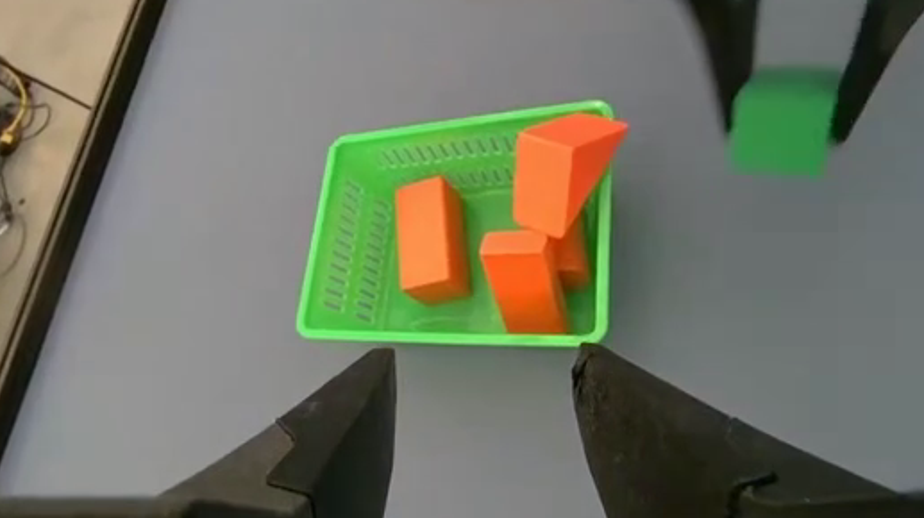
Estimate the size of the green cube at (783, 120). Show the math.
Actual size ≈ 3.9 cm
Opposite edges: (781, 174), (787, 67)
Apparent size = √((787 − 781)² + (174 − 67)²) = 107 px
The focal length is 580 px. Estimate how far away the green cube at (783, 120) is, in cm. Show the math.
Depth = focal length × actual size / apparent size = 580 × 3.9 / 107 = 21.1 cm
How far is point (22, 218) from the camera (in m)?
2.111
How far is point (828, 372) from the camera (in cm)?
24.4
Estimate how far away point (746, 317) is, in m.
0.264
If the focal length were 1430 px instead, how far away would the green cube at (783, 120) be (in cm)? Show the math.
Depth = focal length × actual size / apparent size = 1430 × 3.9 / 107 = 52.1 cm
